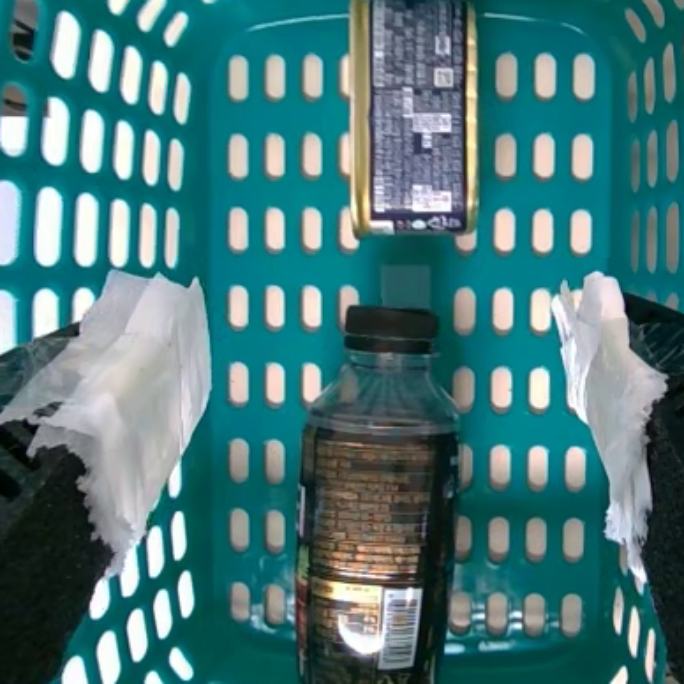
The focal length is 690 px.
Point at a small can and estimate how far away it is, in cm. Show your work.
Position in the image: (415, 150)
Edges: (413, 0), (413, 231)
Apparent size = 231 − 0 = 231 px
Physical size ≈ 9.1 cm
Depth = focal length × physical size / apparent size = 690 × 9.1 / 231 = 27.2 cm
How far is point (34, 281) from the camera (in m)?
0.22
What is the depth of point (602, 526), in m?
0.33
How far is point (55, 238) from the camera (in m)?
0.23
